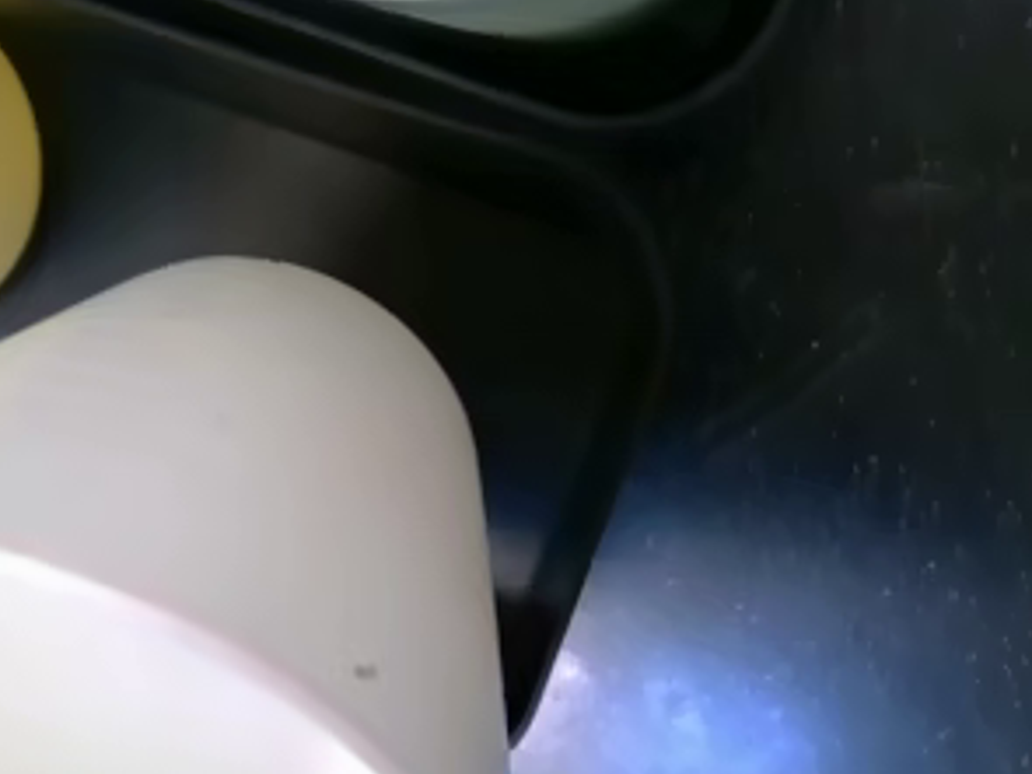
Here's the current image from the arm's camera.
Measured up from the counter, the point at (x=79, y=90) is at 0 centimeters.
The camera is 17 centimeters above the counter.
